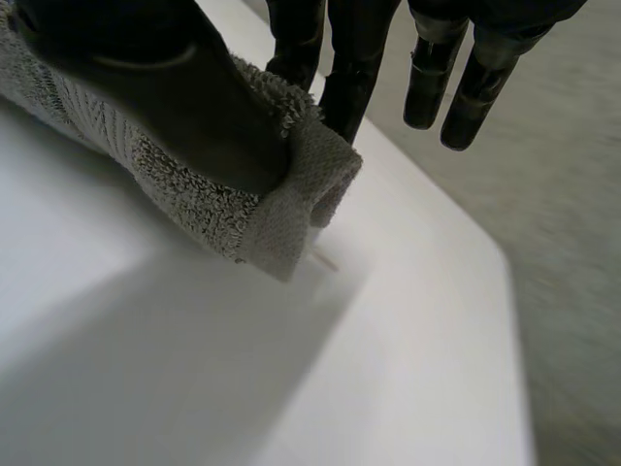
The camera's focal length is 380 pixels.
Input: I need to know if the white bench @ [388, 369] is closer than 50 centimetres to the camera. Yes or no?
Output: Yes.
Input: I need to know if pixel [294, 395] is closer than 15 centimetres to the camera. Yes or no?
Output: No.
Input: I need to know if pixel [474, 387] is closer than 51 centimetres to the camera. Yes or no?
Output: Yes.
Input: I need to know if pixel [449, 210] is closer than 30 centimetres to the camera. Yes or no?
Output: No.
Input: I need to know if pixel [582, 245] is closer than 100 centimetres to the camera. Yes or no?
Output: Yes.
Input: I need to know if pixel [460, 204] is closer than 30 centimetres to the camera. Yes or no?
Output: No.
